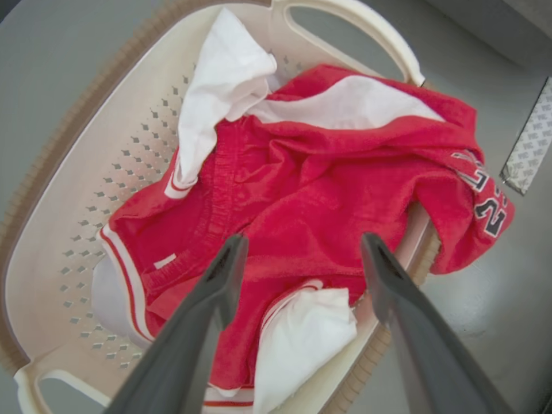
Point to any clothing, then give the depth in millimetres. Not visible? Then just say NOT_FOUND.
(x=298, y=196), 196mm
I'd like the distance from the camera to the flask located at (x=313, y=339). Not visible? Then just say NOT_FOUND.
NOT_FOUND
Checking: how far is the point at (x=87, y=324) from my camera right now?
228mm
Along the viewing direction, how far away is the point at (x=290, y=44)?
214mm
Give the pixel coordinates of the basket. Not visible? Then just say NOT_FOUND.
(x=75, y=190)
